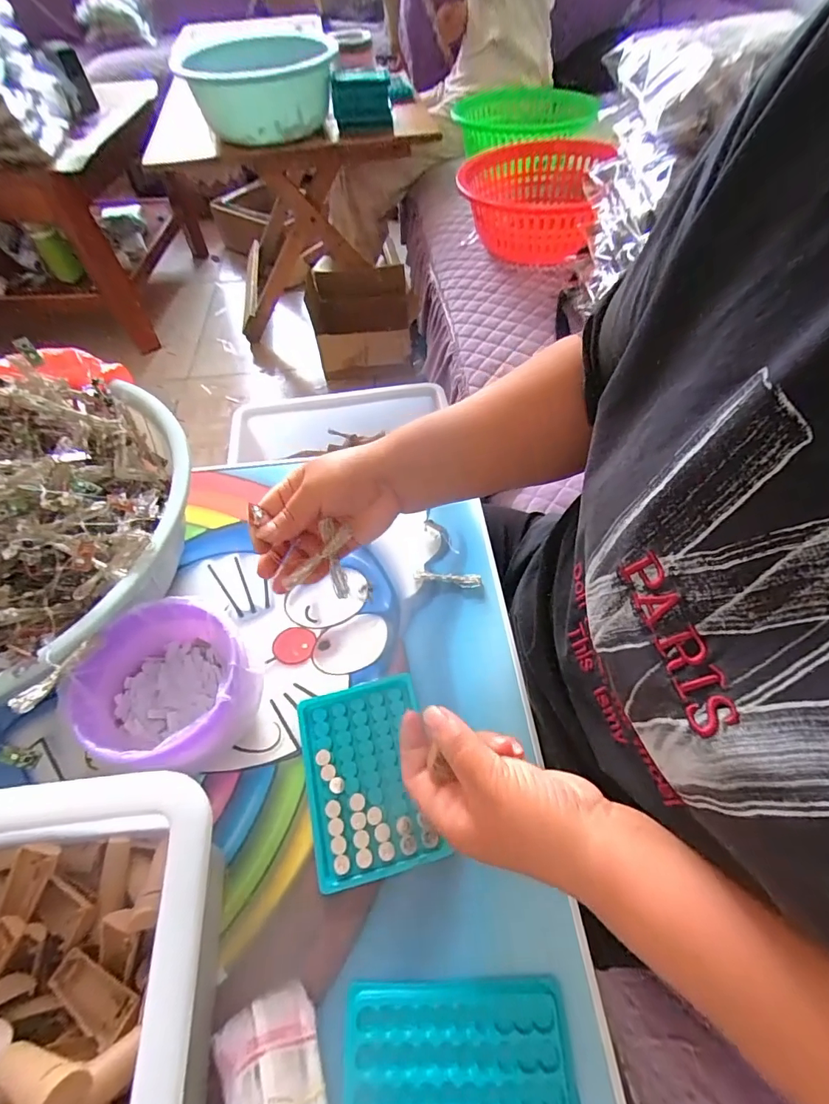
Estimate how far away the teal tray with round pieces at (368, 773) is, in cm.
34.6
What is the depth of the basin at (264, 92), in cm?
103.4
